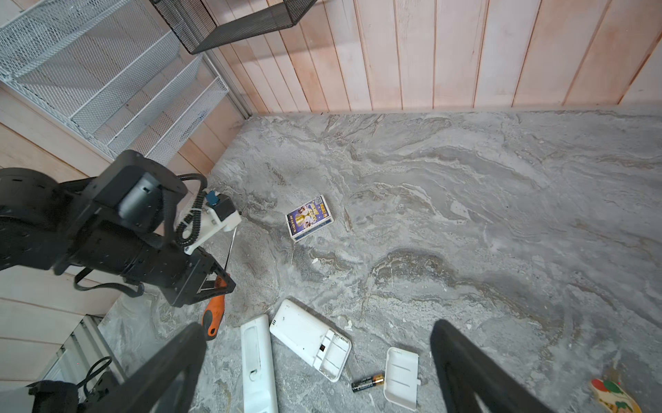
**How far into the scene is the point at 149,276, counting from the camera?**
It's roughly 27.8 centimetres from the lens.

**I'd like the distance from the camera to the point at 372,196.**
Close to 44.8 centimetres.

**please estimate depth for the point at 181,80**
The camera is 59.4 centimetres from the point at 181,80.

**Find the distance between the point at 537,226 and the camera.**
Looks like 31.8 centimetres.

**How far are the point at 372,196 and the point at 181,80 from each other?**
Roughly 55.5 centimetres in a straight line.

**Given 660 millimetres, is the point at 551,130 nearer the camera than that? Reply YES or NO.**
YES.

